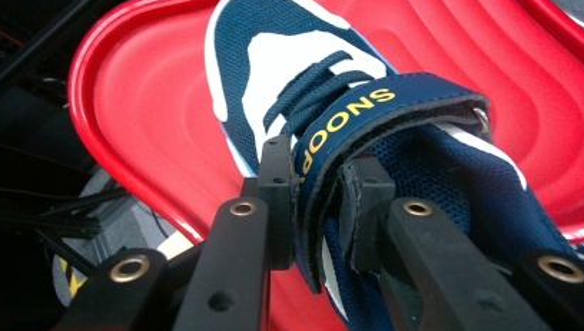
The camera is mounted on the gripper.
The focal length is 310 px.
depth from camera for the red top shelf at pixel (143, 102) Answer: 0.201 meters
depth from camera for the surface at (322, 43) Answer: 0.152 meters
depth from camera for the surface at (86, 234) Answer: 1.479 meters
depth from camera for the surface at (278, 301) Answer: 0.204 meters
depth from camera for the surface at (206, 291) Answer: 0.055 meters
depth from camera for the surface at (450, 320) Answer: 0.051 meters
